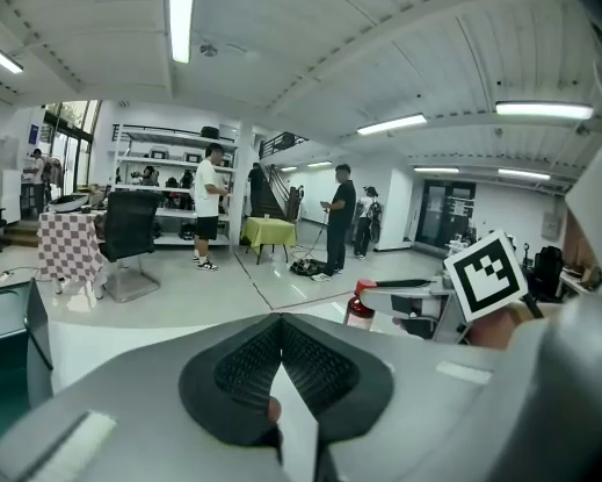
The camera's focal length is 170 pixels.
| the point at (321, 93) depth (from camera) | 2.4 meters |
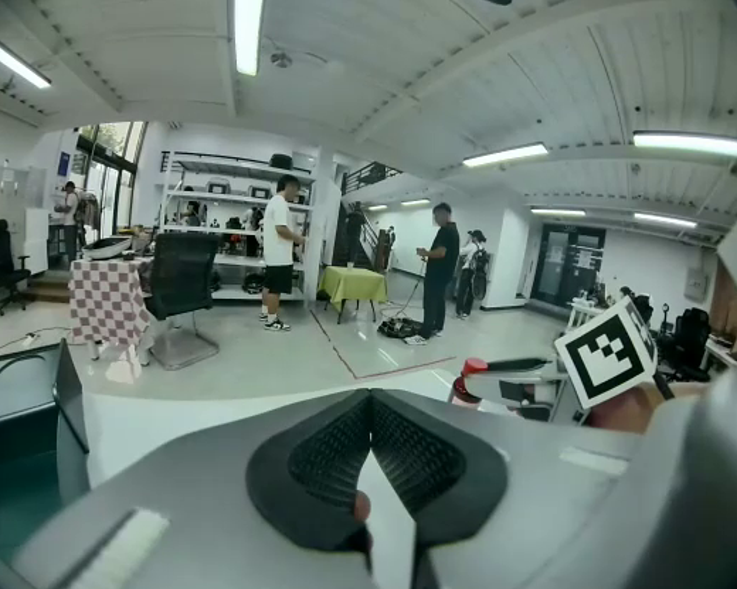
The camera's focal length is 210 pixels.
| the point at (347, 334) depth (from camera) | 2.5 meters |
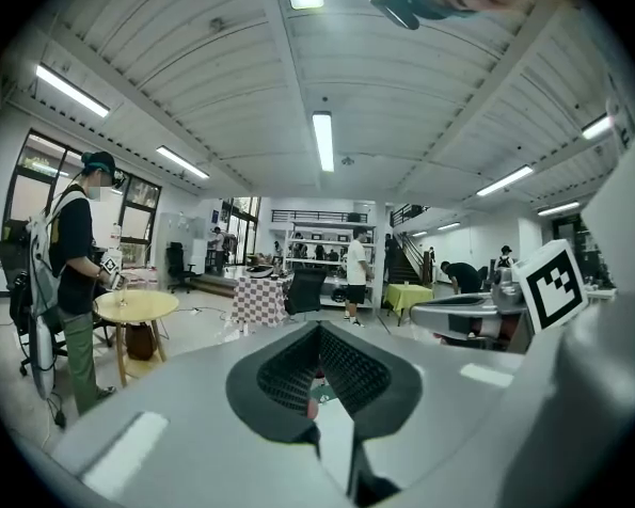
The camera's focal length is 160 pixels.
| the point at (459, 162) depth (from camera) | 2.1 meters |
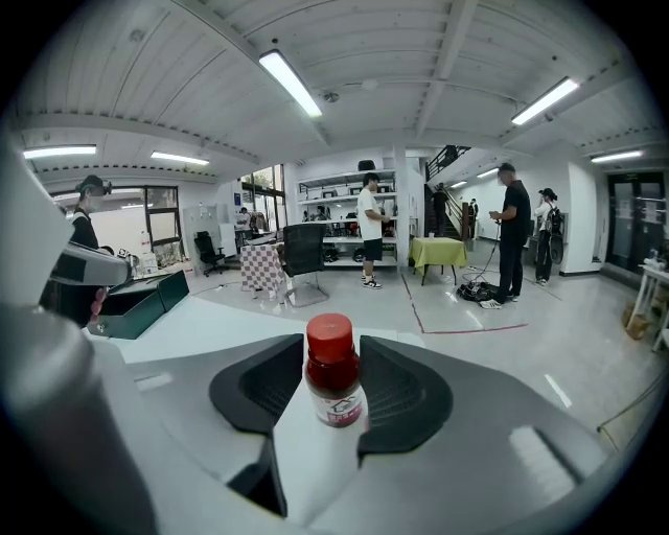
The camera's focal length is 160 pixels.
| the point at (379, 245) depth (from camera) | 2.3 meters |
